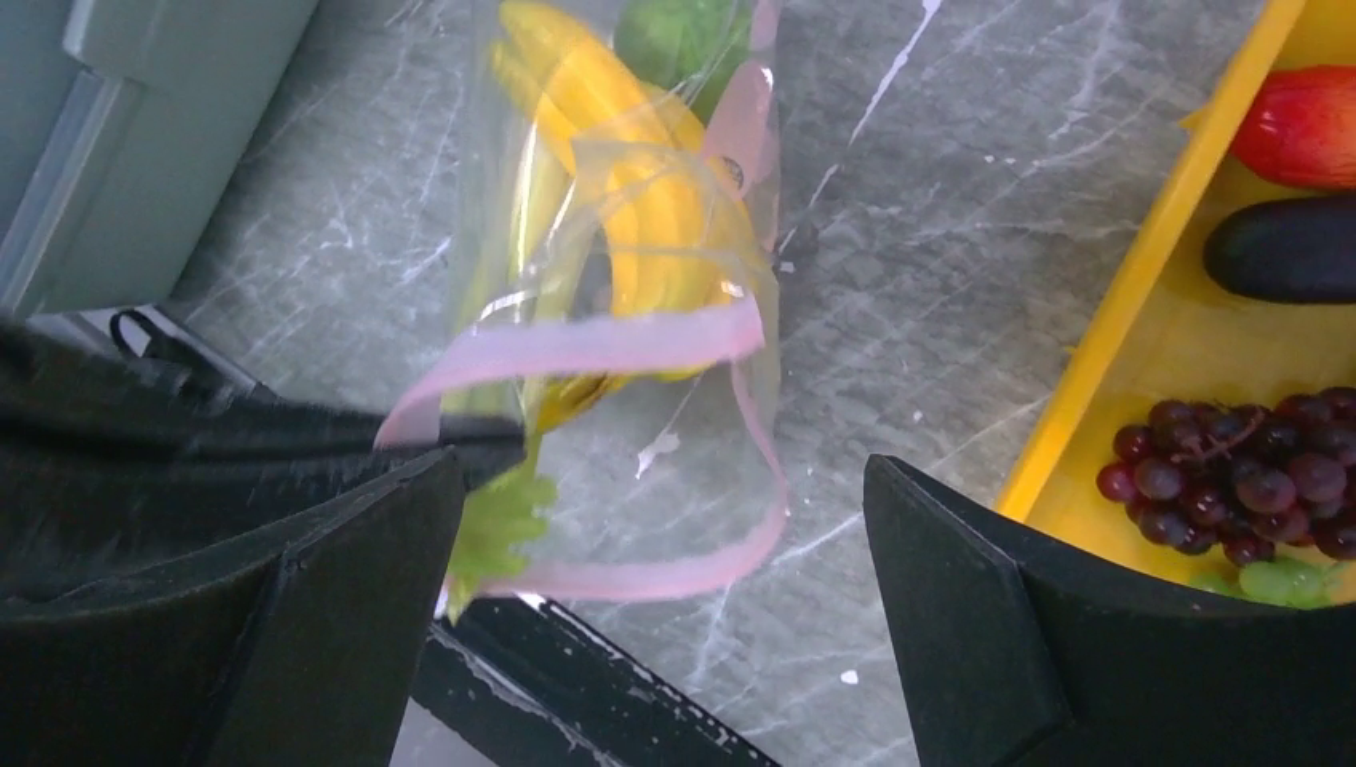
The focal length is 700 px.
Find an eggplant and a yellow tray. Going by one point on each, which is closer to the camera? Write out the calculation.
Eggplant: pixel (1283, 246), depth: about 31.3 cm
Yellow tray: pixel (1184, 342), depth: about 35.7 cm
Comparison: 31.3 < 35.7
Closer to the camera: eggplant
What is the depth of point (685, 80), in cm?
37.6
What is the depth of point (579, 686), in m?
0.445
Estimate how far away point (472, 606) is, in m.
0.455
